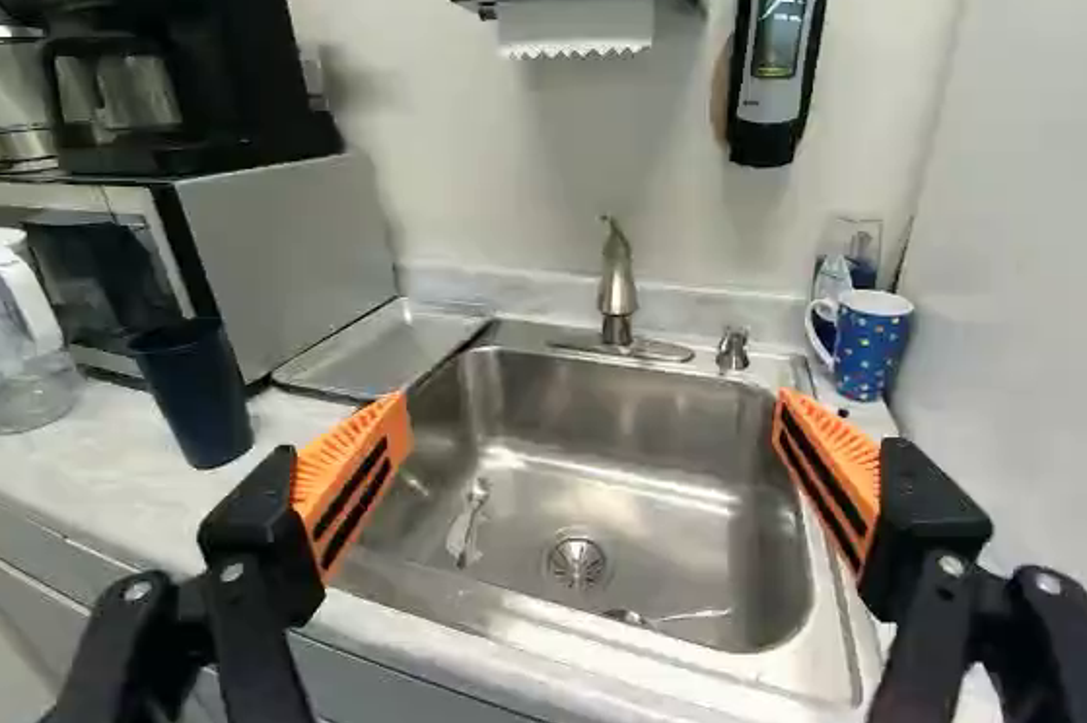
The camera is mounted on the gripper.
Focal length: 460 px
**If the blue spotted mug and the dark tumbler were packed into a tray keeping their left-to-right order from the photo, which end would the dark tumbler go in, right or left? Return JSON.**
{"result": "left"}

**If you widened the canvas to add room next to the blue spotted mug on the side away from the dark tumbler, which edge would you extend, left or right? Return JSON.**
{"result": "right"}

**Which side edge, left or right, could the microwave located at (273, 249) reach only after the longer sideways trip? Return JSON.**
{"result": "right"}

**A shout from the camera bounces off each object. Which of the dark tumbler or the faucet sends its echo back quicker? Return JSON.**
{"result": "the dark tumbler"}

